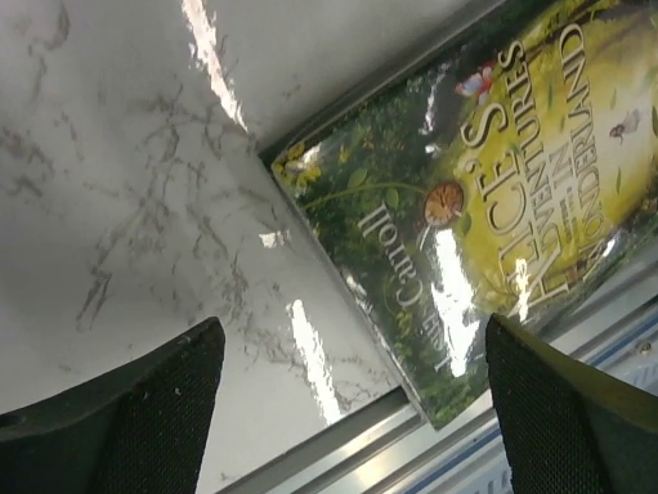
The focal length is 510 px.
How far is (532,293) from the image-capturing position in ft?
0.687

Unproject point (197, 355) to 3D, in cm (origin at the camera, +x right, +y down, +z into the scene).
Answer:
(-3.3, 2.8, 13.0)

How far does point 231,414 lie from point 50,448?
0.114 metres

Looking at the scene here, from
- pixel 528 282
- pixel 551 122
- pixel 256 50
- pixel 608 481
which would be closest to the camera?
pixel 608 481

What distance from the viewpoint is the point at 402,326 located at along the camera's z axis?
0.588 feet

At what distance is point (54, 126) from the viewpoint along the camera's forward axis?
0.393 feet

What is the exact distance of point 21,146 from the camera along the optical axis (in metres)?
0.118

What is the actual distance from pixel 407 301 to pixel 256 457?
0.085m

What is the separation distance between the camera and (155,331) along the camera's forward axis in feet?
0.498

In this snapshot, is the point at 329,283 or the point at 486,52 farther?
the point at 329,283

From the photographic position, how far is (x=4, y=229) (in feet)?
0.404

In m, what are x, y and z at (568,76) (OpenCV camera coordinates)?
(0.082, -0.058, 0.169)

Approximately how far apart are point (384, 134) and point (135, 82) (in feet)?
0.215

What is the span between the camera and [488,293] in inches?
7.68

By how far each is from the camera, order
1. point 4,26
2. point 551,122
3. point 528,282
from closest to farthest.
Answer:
point 4,26 → point 551,122 → point 528,282

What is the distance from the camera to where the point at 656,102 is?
0.647 feet

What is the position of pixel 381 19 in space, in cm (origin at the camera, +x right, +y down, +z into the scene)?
(1.5, -6.6, 14.7)

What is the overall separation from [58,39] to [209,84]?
34 mm

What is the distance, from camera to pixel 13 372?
137 mm

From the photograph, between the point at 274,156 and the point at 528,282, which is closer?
the point at 274,156

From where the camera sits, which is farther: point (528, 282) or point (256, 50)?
point (528, 282)

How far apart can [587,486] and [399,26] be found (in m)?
0.129

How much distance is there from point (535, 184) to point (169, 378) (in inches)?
5.58
